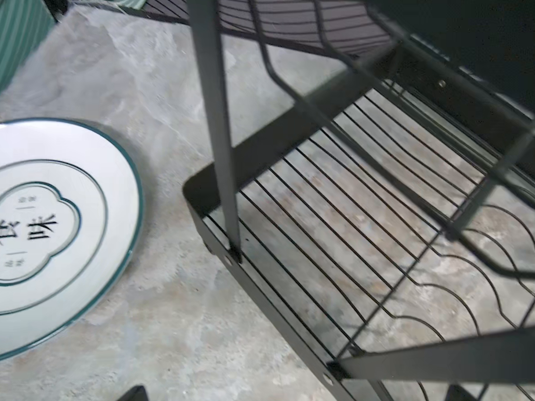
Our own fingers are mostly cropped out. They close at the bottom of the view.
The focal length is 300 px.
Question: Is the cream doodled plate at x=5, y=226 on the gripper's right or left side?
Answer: Left.

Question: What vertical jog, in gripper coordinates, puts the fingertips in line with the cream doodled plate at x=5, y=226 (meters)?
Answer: Down 0.029 m.

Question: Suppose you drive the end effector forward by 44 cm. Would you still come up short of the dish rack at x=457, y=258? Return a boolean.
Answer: False

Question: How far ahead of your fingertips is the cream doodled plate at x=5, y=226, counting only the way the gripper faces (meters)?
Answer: 0.170 m.

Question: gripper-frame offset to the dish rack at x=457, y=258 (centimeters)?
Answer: Right 15.3 cm / down 6.7 cm / forward 17.7 cm.

